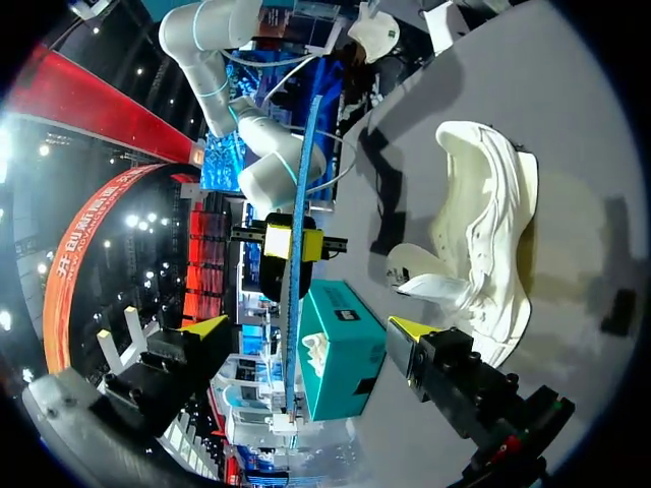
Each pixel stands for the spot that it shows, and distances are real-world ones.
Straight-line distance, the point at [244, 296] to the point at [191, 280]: 1.90 m.
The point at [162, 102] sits 3.73 m from the camera.
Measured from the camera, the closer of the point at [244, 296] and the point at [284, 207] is the point at [284, 207].
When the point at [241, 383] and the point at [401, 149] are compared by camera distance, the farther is the point at [241, 383].
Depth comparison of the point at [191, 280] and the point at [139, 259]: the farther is the point at [191, 280].
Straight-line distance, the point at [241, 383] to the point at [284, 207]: 5.76 m.
